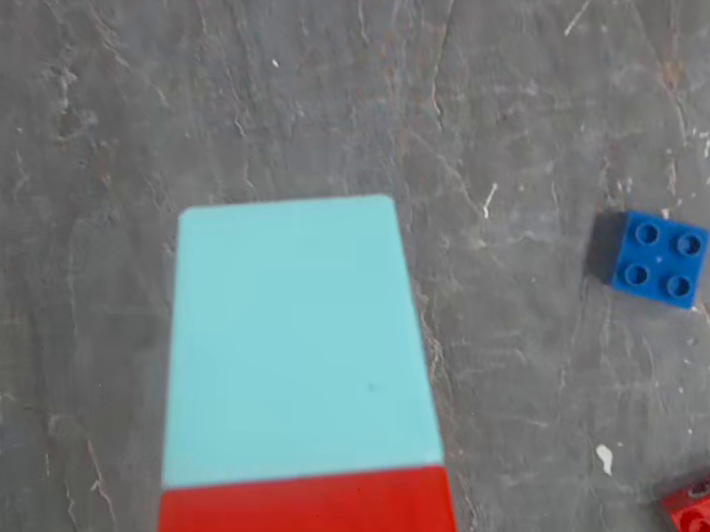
The light blue block sits 8.0 cm from the camera.
The span of the light blue block from edge to edge is 3.1 cm.
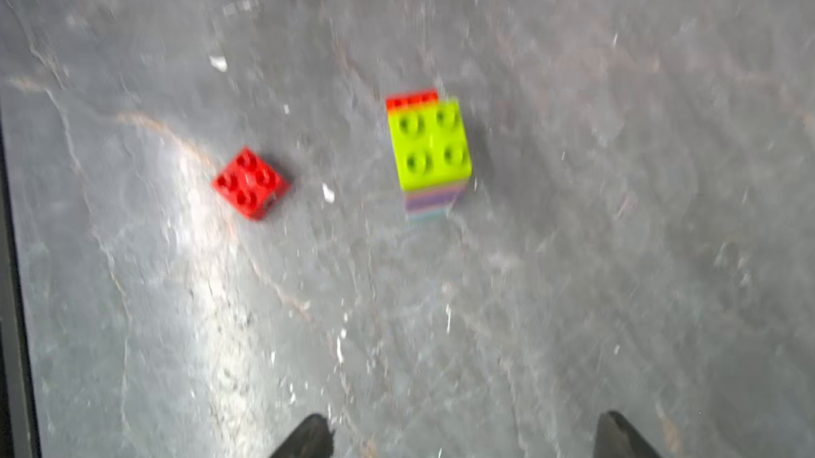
The lime green brick at pixel (427, 129) sits 17.3 cm from the camera.
The span of the lime green brick at pixel (427, 129) from edge to edge is 3.2 cm.
